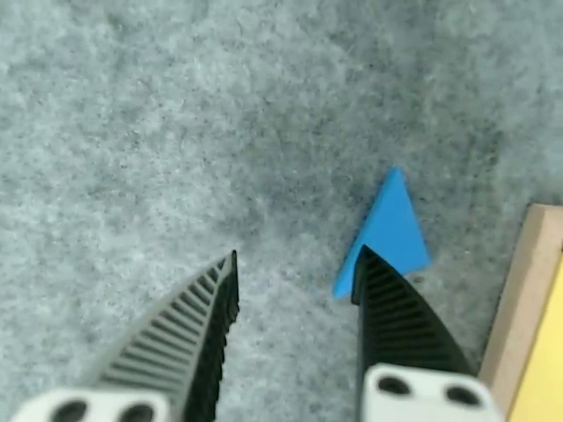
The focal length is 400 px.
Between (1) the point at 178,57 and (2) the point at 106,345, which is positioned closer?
(1) the point at 178,57

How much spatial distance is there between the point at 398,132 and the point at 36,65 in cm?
11.5

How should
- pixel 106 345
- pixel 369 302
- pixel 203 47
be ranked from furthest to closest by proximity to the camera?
pixel 106 345 > pixel 203 47 > pixel 369 302

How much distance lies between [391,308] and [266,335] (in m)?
0.065

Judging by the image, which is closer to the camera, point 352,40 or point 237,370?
point 352,40

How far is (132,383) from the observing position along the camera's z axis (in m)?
0.077

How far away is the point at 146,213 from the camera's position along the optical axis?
135mm

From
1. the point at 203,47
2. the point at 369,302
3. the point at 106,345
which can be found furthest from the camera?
the point at 106,345

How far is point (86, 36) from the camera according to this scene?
0.120m

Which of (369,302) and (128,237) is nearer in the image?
(369,302)

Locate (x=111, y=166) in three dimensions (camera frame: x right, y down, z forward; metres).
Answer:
(-0.055, -0.015, 0.130)

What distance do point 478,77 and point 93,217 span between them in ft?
0.443

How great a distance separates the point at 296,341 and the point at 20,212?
0.105 metres

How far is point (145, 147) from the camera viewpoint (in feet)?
0.425

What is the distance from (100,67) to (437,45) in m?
0.105

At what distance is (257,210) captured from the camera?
13.6 centimetres

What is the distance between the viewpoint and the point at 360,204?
0.137m

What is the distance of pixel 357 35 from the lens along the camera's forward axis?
0.125 metres

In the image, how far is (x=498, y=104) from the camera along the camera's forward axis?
13.2 cm

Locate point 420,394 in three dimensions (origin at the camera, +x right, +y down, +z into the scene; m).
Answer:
(0.025, 0.032, 0.070)

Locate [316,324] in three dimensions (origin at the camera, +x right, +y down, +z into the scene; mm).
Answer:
(13, 42, 148)

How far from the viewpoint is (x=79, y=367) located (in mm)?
148
